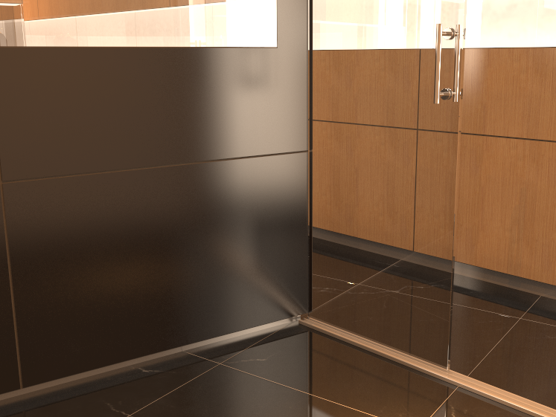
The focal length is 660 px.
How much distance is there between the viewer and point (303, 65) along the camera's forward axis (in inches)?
128

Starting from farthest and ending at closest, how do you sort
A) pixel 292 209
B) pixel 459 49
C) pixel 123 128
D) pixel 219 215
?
pixel 292 209
pixel 219 215
pixel 123 128
pixel 459 49

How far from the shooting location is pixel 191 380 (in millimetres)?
2952

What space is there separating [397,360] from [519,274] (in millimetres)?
1264

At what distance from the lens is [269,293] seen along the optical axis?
340 centimetres

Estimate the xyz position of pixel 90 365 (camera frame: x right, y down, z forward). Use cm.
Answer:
(-83, 69, 295)

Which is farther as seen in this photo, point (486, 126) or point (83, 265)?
point (486, 126)

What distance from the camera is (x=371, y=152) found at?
10.0 feet

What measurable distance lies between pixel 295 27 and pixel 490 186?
5.32 feet

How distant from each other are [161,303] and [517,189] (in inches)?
85.3

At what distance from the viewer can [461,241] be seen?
4.19 meters

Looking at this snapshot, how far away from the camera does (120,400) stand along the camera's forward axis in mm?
2799

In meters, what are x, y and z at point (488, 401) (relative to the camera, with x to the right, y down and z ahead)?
(0.88, 0.80, 2.74)

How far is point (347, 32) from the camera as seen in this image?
3041 millimetres

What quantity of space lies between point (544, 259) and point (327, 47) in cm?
181

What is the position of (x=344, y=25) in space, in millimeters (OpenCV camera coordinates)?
(311, -851, 3046)

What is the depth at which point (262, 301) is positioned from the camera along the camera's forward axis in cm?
339

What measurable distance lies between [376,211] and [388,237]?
13cm

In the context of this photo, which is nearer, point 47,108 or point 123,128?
point 47,108

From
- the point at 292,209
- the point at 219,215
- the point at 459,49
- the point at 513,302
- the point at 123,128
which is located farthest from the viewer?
the point at 513,302

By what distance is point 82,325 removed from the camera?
2.89m

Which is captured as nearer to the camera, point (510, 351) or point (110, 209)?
point (110, 209)

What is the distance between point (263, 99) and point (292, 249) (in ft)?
2.61
